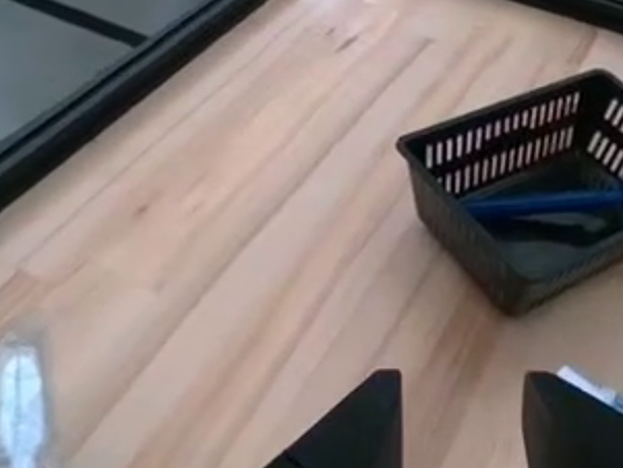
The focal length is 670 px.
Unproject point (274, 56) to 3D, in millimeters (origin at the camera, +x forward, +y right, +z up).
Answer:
(503, -24, 127)

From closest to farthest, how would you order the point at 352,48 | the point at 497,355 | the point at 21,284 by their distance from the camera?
the point at 497,355 → the point at 21,284 → the point at 352,48

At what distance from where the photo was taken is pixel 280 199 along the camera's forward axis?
0.40 metres

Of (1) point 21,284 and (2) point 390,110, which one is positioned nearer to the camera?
(1) point 21,284

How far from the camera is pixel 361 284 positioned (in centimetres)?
35.2

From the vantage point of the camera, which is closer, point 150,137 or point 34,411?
point 34,411

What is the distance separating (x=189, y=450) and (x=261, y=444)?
0.03 meters

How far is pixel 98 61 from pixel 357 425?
221.6cm

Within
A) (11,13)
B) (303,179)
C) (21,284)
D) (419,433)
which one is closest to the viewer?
(419,433)

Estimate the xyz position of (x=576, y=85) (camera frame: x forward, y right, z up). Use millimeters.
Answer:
(393, 160, 89)

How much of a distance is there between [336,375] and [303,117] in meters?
0.20

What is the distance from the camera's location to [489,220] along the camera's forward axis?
0.38 meters

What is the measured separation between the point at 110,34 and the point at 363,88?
1951mm

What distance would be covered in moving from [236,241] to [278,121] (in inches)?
4.29

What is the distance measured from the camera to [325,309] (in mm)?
342

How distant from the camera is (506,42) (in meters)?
0.52

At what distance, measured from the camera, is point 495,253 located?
30.4 cm

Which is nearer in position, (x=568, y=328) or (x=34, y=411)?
(x=34, y=411)

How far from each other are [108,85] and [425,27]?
0.795ft

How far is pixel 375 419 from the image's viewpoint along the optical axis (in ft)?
0.28

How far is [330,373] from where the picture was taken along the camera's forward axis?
1.032 ft

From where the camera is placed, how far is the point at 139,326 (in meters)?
0.34

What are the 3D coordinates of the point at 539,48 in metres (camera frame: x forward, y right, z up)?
(0.515, 0.178, 0.144)
